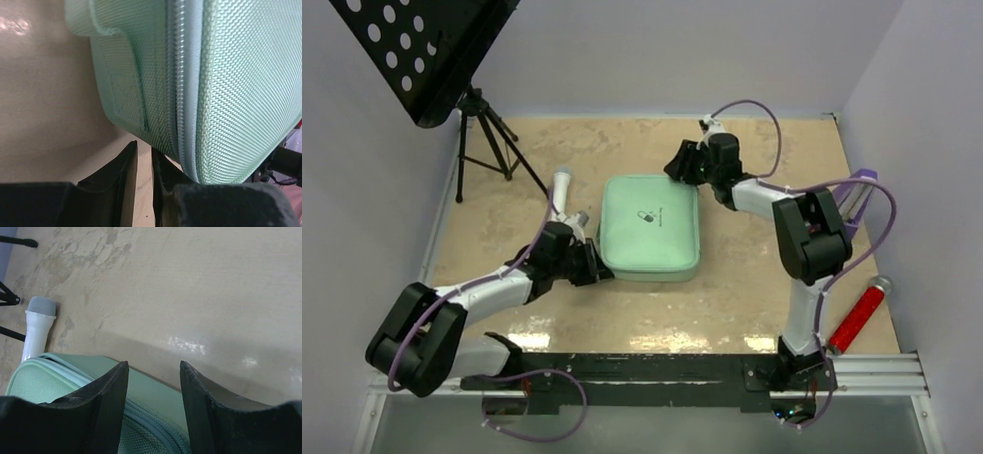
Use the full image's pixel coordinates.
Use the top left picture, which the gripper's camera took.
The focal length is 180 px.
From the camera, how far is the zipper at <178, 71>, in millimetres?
69 millimetres.
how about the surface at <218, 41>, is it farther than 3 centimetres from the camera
yes
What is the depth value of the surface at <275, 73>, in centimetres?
Around 9.2 centimetres.
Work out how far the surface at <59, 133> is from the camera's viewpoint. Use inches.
Its depth is about 5.2 inches.
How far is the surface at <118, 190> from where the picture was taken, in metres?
It's about 0.067 metres away.
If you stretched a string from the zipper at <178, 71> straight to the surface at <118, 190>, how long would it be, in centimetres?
Somewhere around 4.9 centimetres.
